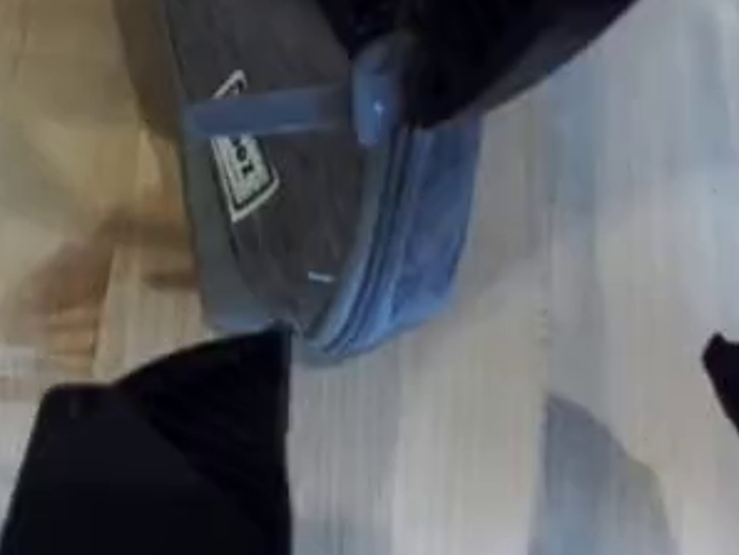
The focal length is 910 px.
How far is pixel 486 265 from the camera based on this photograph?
0.301 metres

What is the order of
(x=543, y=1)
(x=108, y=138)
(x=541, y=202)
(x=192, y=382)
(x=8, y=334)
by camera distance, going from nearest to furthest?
(x=543, y=1) → (x=192, y=382) → (x=8, y=334) → (x=108, y=138) → (x=541, y=202)

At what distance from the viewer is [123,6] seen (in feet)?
0.973

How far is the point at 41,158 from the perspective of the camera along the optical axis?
0.275m

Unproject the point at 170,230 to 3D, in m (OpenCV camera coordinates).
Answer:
(-0.062, -0.015, 0.279)

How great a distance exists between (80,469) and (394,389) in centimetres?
15.1

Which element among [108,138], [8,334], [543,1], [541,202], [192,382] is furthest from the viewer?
[541,202]

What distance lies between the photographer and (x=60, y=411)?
0.506 ft

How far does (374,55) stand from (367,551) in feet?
0.517

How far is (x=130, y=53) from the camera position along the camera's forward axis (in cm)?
29.3

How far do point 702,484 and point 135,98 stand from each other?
0.720 feet

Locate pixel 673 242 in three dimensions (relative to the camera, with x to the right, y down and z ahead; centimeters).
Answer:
(10.4, -1.2, 32.0)

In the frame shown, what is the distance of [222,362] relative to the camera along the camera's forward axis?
0.566 ft

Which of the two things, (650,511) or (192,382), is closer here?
(192,382)

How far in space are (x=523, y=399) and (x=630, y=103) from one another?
0.387 feet

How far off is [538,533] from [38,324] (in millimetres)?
163

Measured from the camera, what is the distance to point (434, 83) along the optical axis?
160 mm

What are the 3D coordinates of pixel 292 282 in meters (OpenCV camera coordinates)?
(-0.021, 0.001, 0.244)

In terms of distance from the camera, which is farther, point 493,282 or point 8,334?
point 493,282

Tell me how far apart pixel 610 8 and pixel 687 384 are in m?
0.205

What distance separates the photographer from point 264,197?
247 millimetres

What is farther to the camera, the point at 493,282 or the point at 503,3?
the point at 493,282

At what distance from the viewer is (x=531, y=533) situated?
10.98 inches
